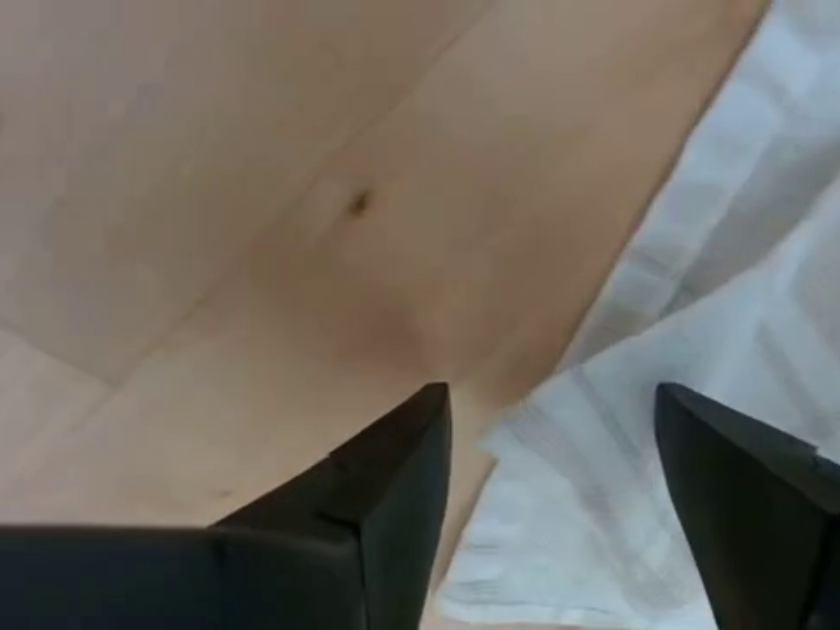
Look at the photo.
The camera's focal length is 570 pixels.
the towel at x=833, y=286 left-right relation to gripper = Right
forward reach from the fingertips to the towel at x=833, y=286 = 28 mm
